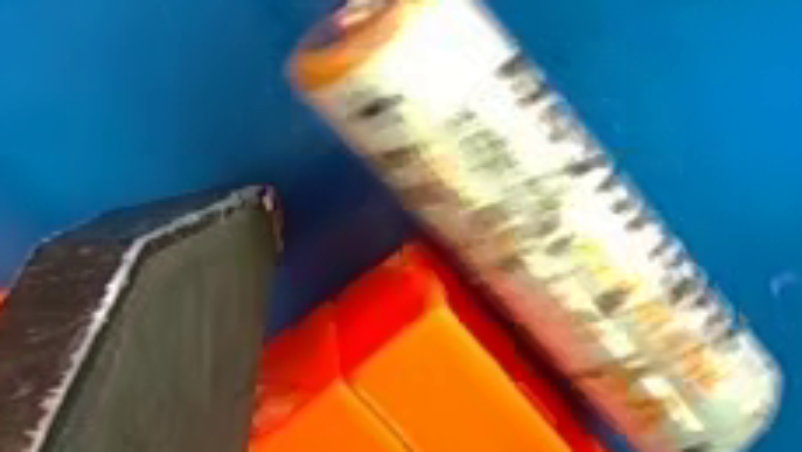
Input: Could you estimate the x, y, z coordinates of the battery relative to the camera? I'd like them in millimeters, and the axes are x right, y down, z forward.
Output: (-14, -10, 99)
